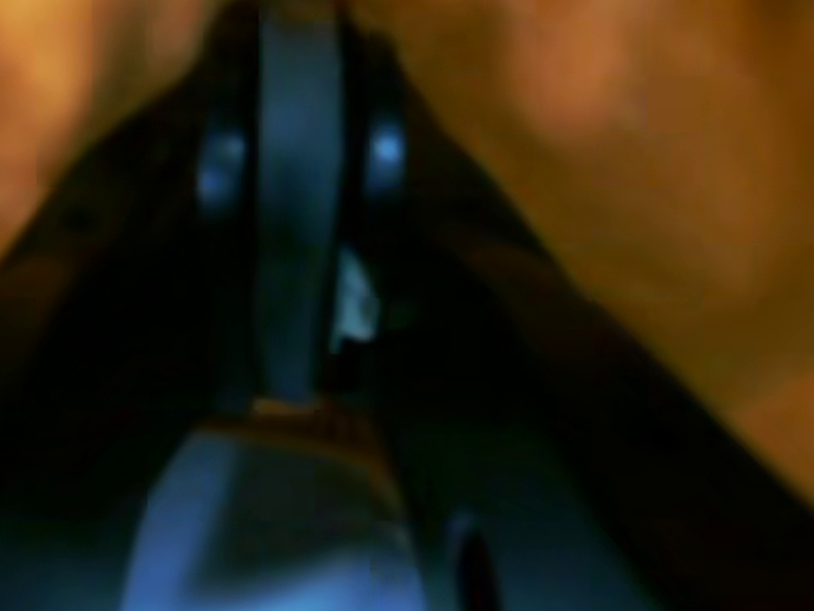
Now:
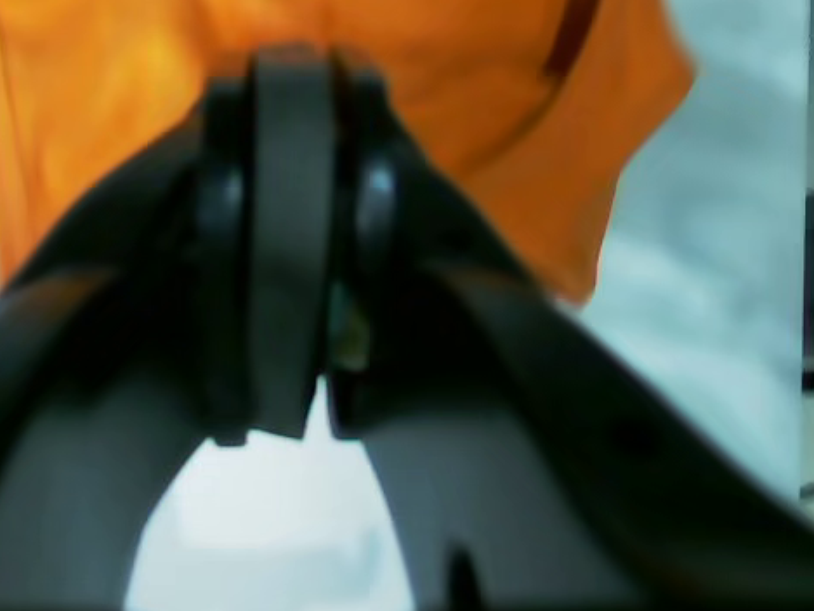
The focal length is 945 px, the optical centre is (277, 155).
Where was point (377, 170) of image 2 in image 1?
on the gripper
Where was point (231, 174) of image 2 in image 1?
on the gripper
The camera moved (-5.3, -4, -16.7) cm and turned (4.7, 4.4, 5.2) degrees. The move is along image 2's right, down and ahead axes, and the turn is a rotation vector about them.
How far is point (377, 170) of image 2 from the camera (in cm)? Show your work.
Same point in image 1: it moves with the camera, so can't triangulate
Estimated depth ≈ 9.6 cm
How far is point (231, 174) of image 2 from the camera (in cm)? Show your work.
Same point in image 1: it moves with the camera, so can't triangulate
Estimated depth ≈ 9.8 cm
